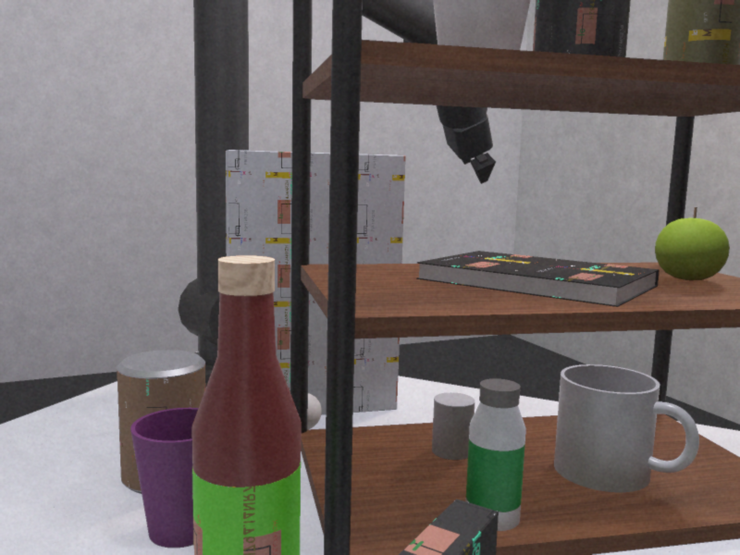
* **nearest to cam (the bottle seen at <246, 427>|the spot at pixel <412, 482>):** bottle seen at <246, 427>
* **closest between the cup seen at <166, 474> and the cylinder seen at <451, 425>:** cup
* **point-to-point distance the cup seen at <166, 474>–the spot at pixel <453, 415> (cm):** 26.3
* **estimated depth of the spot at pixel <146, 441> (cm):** 47.4
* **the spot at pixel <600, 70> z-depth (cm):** 43.9
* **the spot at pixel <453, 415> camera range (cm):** 61.8
